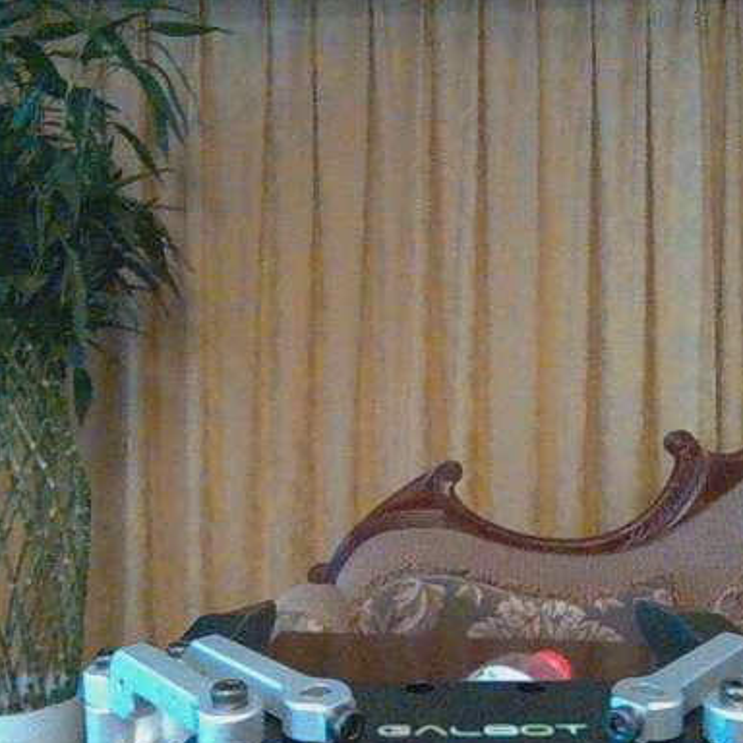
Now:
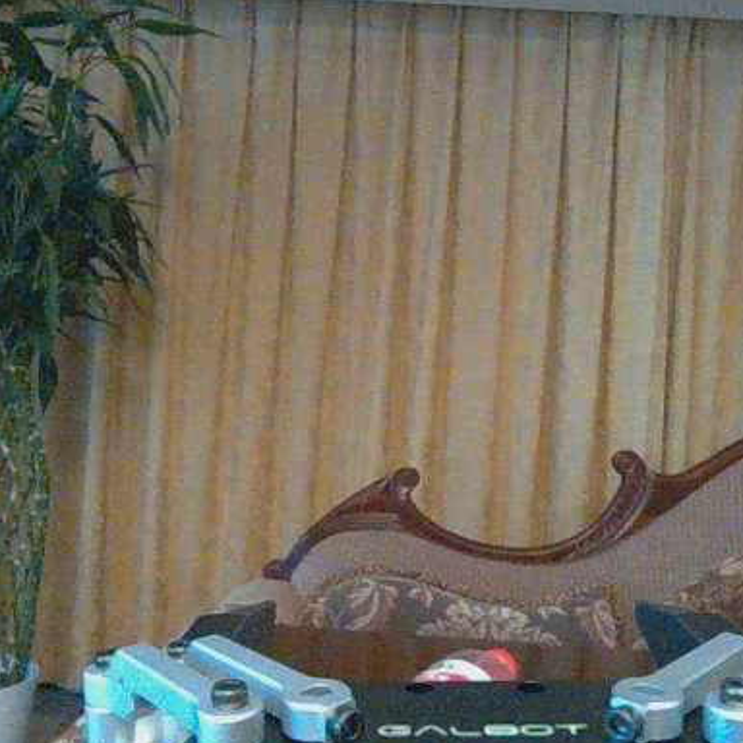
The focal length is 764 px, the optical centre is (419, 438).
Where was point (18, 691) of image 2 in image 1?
[69, 707]
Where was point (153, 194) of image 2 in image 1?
[177, 198]
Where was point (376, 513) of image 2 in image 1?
[420, 510]
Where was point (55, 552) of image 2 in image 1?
[102, 566]
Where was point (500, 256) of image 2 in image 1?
[534, 238]
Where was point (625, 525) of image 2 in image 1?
[682, 509]
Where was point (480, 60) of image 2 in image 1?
[502, 38]
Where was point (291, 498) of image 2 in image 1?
[334, 499]
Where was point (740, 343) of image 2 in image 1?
out of view
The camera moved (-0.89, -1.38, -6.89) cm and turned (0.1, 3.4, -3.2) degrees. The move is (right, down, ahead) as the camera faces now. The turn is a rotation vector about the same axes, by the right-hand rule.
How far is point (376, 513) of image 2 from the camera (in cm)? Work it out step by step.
In image 1: (420, 510)
Lens distortion: small
Without the rotation = (420, 510) rotated by (-0.1, -3.4, 3.2) degrees = (371, 510)
Parallax in x = 371 - 376 = -5 px, too small to triangulate
Estimated depth: about 193.2 cm
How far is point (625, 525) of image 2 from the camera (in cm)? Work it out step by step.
In image 1: (682, 509)
Lens distortion: small
Without the rotation = (682, 509) rotated by (-0.1, -3.4, 3.2) degrees = (628, 522)
Parallax in x = 628 - 625 = 3 px, too small to triangulate
Estimated depth: about 194.0 cm
